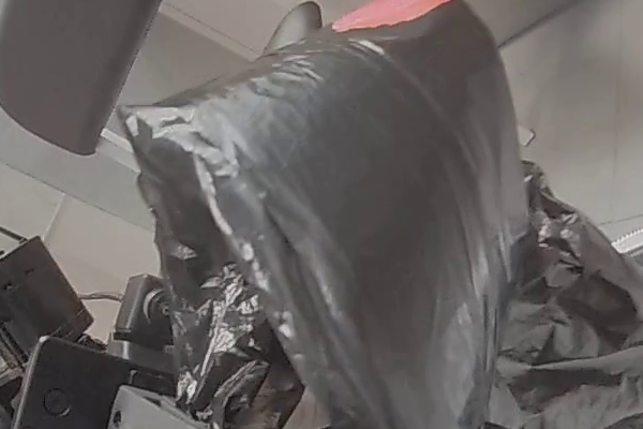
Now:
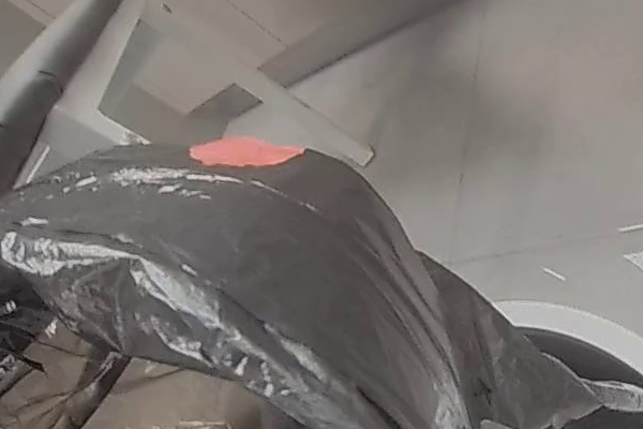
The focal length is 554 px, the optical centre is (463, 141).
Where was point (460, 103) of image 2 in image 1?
[607, 83]
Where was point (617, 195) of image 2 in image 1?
out of view
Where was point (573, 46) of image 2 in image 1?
out of view
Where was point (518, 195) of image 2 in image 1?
out of view
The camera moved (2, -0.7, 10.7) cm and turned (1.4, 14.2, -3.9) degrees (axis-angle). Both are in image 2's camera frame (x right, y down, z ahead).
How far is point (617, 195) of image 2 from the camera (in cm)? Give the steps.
Same point in image 1: out of view, so can't triangulate
Depth by eye ~ 52.1 cm
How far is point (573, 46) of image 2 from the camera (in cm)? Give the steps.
Same point in image 1: out of view, so can't triangulate
Depth by eye ~ 66.8 cm
